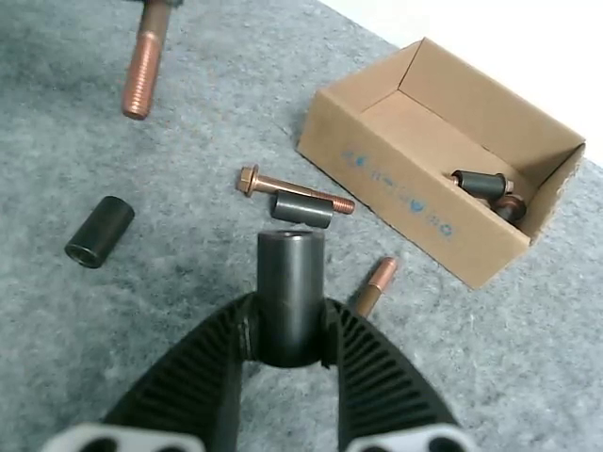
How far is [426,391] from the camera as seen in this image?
88mm

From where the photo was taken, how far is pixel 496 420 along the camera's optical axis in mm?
211

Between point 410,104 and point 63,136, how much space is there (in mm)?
269

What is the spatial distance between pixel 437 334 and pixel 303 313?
0.471 ft

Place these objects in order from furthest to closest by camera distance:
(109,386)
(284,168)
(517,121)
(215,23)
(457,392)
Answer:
(215,23), (517,121), (284,168), (457,392), (109,386)

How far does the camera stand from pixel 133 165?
25.2cm

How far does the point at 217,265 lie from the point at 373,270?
0.090 m

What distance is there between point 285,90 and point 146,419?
30.3 centimetres

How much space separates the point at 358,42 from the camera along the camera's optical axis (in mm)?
429

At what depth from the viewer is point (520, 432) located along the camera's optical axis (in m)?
0.210

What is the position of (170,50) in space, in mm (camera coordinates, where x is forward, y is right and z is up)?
(335, -112, 139)

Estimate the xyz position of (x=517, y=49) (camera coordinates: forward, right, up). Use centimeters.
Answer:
(39.1, 18.8, 16.3)

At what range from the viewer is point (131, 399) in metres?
0.081

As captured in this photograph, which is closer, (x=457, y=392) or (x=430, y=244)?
(x=457, y=392)

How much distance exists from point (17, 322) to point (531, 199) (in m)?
0.338

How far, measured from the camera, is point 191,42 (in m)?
0.349

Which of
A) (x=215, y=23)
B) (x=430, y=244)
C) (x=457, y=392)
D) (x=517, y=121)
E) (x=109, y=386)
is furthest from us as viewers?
(x=215, y=23)

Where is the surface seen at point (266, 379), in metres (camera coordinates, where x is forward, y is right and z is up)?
(0.193, -0.021, -0.070)

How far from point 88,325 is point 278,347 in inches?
4.63

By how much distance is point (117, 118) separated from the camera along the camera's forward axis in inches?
10.74

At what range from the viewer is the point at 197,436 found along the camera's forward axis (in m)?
0.076

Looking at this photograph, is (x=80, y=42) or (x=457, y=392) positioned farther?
(x=80, y=42)

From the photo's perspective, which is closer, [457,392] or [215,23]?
[457,392]
